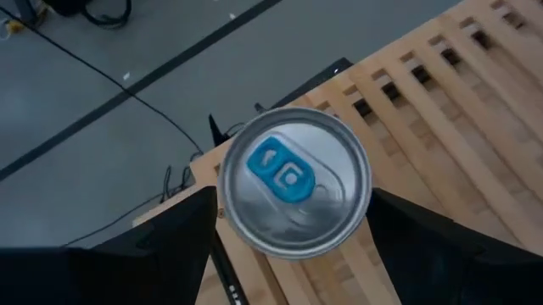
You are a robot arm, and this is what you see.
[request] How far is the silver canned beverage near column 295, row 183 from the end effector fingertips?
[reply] It's 22 mm.
